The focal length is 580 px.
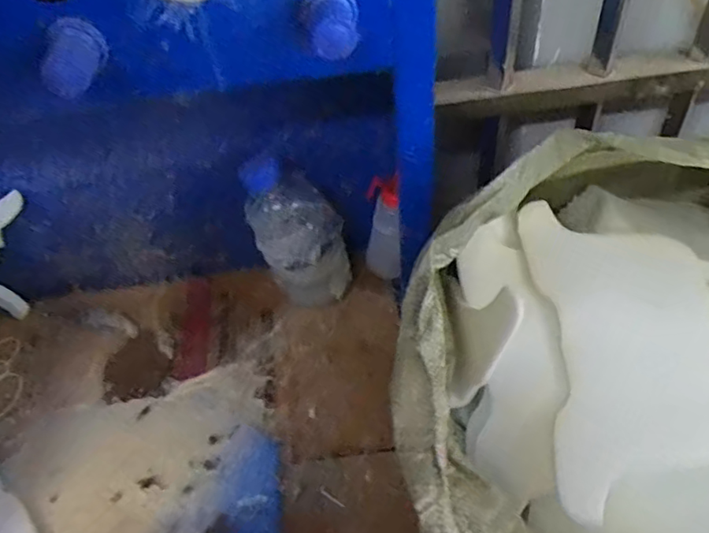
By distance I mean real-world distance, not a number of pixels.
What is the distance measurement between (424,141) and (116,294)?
0.415 m

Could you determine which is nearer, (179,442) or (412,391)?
(412,391)

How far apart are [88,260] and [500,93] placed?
0.484 meters

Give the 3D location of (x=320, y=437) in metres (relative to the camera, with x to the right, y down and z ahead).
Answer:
(-0.032, 0.162, 0.548)

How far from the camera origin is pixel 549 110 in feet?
1.998

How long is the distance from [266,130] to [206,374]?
0.842 feet

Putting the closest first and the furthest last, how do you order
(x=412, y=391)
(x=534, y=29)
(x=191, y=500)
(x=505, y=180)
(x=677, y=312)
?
(x=412, y=391)
(x=505, y=180)
(x=677, y=312)
(x=191, y=500)
(x=534, y=29)

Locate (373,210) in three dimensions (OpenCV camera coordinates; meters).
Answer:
(0.021, -0.061, 0.630)

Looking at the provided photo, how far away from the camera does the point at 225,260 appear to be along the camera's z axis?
2.236ft

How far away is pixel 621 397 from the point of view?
17.54 inches

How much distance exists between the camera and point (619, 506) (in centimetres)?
41.3

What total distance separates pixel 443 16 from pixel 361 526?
1.691ft

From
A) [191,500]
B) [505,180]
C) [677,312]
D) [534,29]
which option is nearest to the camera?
[505,180]

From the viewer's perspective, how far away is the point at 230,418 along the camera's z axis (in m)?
0.558

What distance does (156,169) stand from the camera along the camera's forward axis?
0.585m

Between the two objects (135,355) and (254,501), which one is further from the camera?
(135,355)

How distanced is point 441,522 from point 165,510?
11.26 inches

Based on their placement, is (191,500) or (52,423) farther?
(52,423)

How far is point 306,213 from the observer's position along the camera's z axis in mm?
562

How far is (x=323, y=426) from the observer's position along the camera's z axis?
0.556 metres

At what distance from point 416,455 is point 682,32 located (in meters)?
0.513

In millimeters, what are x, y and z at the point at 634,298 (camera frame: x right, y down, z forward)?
(231, 26, 479)

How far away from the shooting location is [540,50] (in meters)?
0.591
